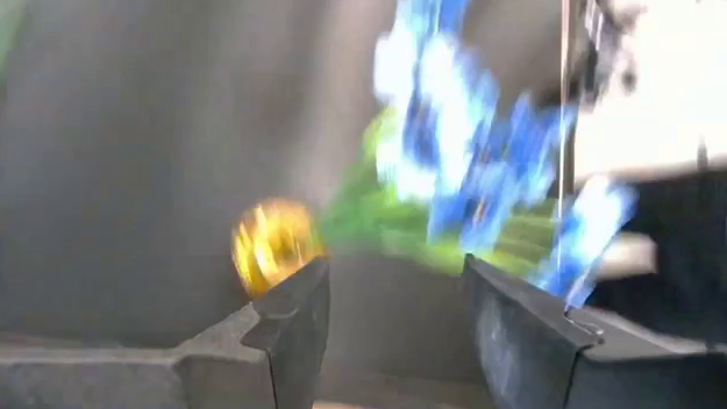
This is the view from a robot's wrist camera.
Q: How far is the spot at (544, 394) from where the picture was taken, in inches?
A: 2.6 in
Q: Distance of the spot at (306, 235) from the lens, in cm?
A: 28.8 cm
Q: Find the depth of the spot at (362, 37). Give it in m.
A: 0.440 m
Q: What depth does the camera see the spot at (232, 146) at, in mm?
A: 366 mm
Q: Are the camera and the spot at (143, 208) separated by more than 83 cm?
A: No
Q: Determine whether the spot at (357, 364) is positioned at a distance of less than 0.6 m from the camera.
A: Yes
